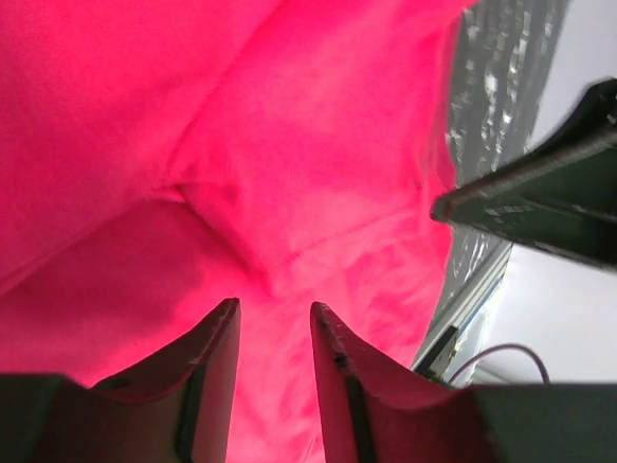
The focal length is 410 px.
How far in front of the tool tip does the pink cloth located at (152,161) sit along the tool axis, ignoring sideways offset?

Around 0.014 m forward.

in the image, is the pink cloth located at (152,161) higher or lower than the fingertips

The pink cloth located at (152,161) is higher in the image.

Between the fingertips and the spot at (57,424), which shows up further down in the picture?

In the picture, the spot at (57,424) appears further down.

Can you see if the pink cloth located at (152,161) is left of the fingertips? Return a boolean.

True

